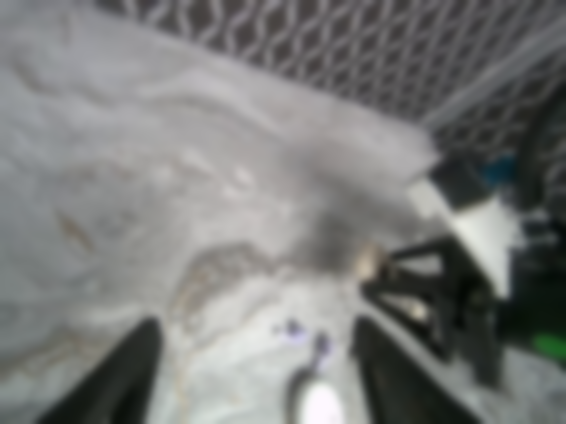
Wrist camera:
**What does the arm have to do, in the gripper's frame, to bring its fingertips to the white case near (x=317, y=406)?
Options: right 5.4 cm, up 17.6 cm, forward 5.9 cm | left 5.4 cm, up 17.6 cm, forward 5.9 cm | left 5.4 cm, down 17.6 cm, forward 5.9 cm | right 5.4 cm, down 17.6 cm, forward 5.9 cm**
right 5.4 cm, down 17.6 cm, forward 5.9 cm

